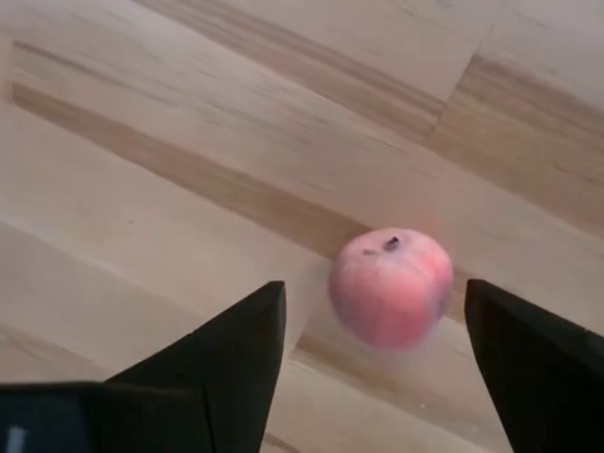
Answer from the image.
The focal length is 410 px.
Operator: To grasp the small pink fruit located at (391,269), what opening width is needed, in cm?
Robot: About 3.1cm
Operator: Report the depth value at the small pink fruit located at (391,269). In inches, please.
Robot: About 4.1in
